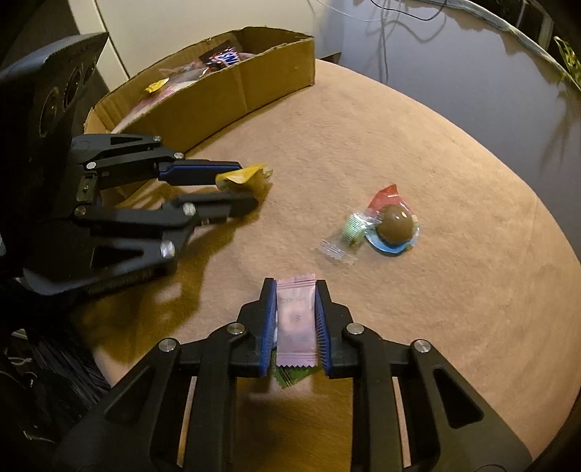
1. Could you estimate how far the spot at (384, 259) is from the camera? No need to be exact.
Depth: 0.13 m.
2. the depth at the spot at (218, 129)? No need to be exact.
About 0.20 m.
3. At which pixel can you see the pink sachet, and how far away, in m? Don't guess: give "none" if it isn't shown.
(296, 320), 0.10 m
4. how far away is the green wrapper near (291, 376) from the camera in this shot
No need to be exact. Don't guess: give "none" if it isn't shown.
Its depth is about 0.11 m.
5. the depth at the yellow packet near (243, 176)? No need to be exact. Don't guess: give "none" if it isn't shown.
0.13 m.
